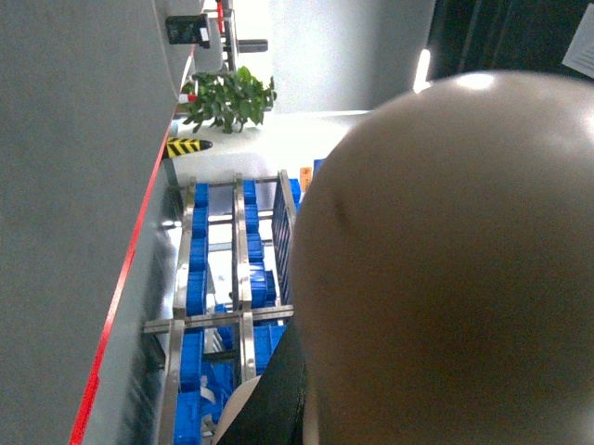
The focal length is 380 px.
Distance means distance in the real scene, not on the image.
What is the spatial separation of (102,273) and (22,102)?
0.260 meters

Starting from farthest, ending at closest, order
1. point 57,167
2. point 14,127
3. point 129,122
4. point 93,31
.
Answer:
point 129,122 → point 93,31 → point 57,167 → point 14,127

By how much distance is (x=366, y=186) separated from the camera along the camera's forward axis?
0.063 meters

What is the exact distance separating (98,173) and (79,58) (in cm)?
17.5

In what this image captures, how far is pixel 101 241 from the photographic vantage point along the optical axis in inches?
22.92

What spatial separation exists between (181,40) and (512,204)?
147.1 centimetres

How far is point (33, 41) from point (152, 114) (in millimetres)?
532

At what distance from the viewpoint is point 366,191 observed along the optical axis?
63 millimetres

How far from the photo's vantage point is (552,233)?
0.053 m

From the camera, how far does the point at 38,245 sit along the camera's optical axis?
0.413 metres

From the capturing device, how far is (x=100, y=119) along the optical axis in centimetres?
62.6

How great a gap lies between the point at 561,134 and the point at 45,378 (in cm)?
49.6

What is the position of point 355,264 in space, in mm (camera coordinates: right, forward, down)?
(8, 63, 6)

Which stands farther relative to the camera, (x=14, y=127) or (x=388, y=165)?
(x=14, y=127)

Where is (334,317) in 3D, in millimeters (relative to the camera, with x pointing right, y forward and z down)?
(5, 66, 15)

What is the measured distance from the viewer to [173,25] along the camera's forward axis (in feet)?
4.135

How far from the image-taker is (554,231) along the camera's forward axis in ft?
0.173

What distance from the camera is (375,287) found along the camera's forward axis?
6.1cm

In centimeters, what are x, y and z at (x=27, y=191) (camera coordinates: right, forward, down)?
(-30.4, 40.5, -4.4)

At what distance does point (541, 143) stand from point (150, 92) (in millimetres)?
1075

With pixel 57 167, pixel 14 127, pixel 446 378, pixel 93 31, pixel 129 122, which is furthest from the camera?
pixel 129 122

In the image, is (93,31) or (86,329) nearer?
(86,329)

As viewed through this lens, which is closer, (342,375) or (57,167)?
(342,375)
